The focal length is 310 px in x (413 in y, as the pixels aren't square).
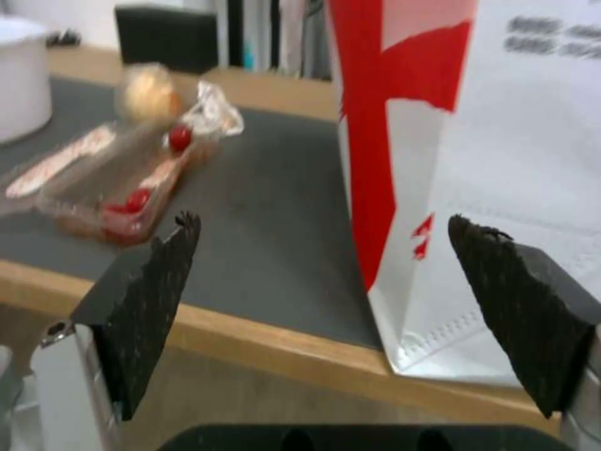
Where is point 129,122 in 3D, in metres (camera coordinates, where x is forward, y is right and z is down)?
(0.456, -0.258, -0.117)

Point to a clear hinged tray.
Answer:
[119,181]

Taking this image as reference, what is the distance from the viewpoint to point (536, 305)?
0.271ft

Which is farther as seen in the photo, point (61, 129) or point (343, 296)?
point (61, 129)

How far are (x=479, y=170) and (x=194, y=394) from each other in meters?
0.219

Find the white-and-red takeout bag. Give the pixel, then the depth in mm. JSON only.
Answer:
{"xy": [476, 126], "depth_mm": 148}

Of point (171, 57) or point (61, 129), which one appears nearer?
point (61, 129)

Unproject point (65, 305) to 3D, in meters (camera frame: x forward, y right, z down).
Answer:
(0.250, -0.195, 0.049)

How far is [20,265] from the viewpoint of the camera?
0.841 ft

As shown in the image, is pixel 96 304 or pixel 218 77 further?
pixel 218 77

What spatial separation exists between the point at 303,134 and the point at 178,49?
1.327 ft

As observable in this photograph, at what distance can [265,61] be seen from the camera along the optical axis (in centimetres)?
143.8

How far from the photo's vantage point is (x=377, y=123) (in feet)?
0.603

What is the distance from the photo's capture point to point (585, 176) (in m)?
0.149

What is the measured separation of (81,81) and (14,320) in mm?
452

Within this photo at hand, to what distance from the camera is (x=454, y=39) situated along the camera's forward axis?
141mm

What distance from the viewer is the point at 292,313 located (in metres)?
0.251

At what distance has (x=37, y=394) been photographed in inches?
2.38

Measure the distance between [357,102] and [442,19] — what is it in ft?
0.214
